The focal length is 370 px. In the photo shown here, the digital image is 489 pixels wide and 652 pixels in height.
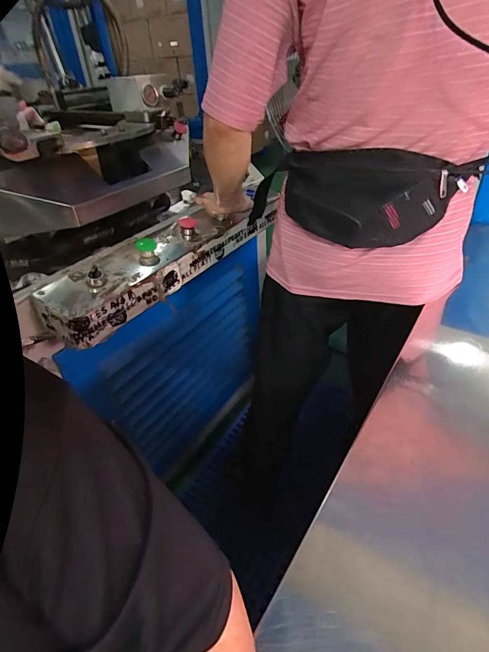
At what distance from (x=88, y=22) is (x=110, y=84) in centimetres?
34.2

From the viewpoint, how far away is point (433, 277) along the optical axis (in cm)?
63.0

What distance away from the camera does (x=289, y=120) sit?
0.616 metres

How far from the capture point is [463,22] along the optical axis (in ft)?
1.413

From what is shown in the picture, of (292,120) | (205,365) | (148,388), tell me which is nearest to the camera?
(292,120)

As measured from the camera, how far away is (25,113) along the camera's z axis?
885 millimetres

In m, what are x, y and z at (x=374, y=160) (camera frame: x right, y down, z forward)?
(0.191, -0.243, 0.540)

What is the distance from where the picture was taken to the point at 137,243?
2.346 feet

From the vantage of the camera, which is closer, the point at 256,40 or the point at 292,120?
the point at 256,40

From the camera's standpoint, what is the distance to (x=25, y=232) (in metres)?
0.714

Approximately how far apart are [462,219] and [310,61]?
339 millimetres

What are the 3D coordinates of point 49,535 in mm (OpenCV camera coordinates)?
(-97, 104, 183)

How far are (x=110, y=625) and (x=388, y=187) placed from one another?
560 mm

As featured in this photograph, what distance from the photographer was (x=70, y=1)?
1.267 meters

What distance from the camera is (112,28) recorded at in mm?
1157

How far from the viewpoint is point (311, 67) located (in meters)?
0.500

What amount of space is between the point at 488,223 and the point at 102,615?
3.429ft

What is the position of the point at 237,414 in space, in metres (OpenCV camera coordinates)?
(-0.027, 0.321, 1.330)

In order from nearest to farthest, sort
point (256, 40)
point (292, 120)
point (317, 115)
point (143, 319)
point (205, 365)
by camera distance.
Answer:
point (256, 40)
point (317, 115)
point (292, 120)
point (143, 319)
point (205, 365)

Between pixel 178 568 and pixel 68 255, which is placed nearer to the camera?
pixel 178 568

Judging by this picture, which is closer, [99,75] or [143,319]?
[143,319]

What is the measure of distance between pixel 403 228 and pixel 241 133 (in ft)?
0.931

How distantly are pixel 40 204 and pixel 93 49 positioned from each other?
1026mm
